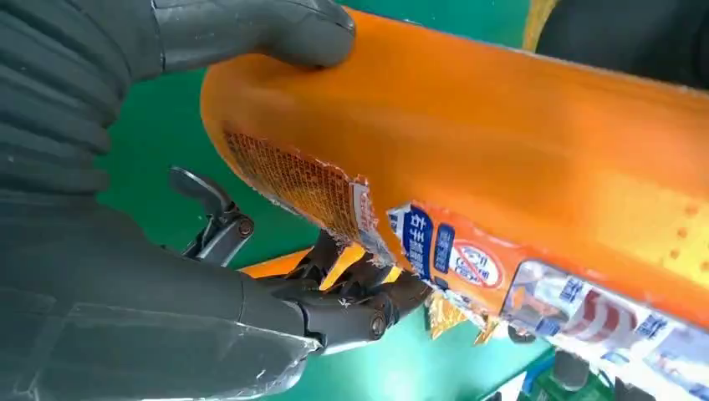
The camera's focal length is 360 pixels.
From the viewpoint of this photo, the point at <399, 348> is 48.6cm away.
